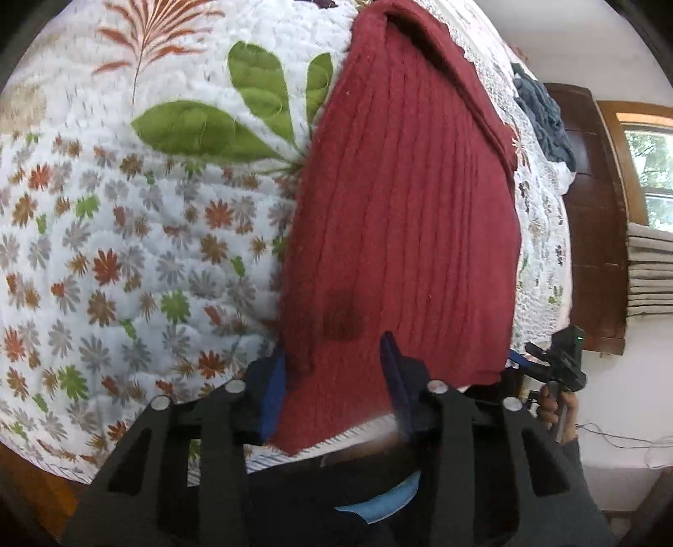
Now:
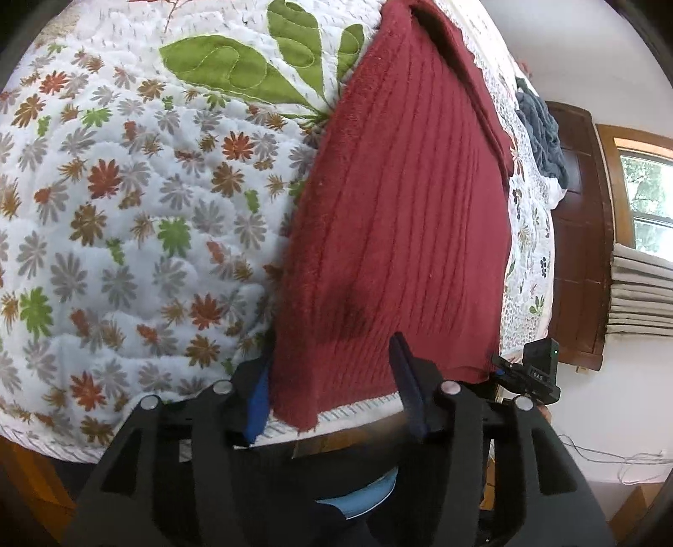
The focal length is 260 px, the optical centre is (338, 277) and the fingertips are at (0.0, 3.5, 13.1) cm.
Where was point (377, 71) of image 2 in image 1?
[351, 101]
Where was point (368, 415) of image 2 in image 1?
[374, 429]
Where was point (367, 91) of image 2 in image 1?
[342, 124]
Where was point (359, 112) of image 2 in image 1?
[336, 149]
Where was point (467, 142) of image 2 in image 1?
[462, 146]
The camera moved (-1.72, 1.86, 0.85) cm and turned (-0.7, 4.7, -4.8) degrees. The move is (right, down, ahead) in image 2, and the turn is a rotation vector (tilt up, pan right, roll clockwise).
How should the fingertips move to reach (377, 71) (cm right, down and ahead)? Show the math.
Match in image 1: (351, 101)
Lens distortion: too large to triangulate
Depth by eye: about 11.4 cm
Right of the camera: about 2.3 cm
Down from the camera: about -11.9 cm
From the fingertips = (right, down, depth) - fingertips = (2.3, -11.9, 11.4) - (0.0, 3.5, 13.1) = (2.3, -15.4, -1.7) cm
Between the fingers? no
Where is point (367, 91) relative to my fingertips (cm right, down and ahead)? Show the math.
Match in image 1: (342, 124)
Lens distortion: too large to triangulate
Depth by eye: about 11.3 cm
Right of the camera: about 1.6 cm
Down from the camera: about -10.1 cm
From the fingertips = (right, down, depth) - fingertips = (1.6, -10.1, 11.3) - (0.0, 3.5, 13.1) = (1.6, -13.6, -1.8) cm
Between the fingers? no
